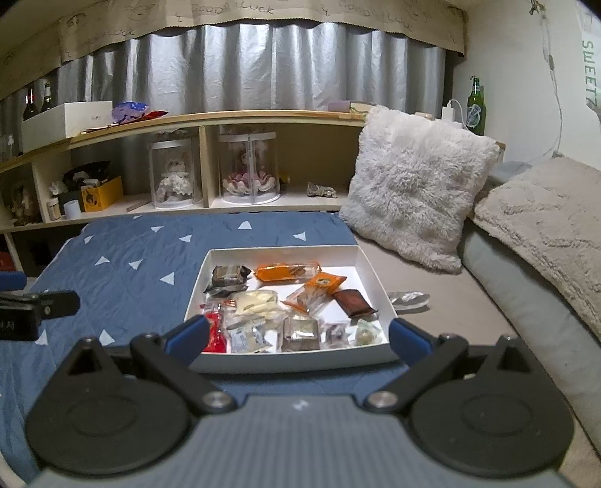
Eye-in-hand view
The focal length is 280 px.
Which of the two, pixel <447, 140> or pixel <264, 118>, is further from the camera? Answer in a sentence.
Pixel <264, 118> is the farther one.

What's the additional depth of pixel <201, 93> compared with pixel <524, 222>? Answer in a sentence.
Depth difference is 0.478 metres.

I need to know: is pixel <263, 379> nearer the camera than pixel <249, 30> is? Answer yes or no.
Yes.

